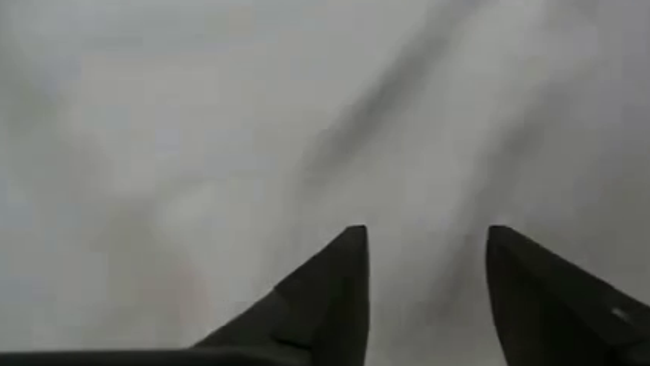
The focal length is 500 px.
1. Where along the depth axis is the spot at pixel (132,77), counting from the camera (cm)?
It's roughly 17.7 centimetres from the lens.
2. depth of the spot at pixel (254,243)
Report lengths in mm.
Roughly 165 millimetres from the viewpoint.
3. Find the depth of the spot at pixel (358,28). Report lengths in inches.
Close to 6.1 inches.
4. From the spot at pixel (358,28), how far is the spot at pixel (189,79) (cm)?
Just about 6.0 centimetres.
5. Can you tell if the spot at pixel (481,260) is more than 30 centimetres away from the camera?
No
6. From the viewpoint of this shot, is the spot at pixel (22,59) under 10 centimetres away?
No
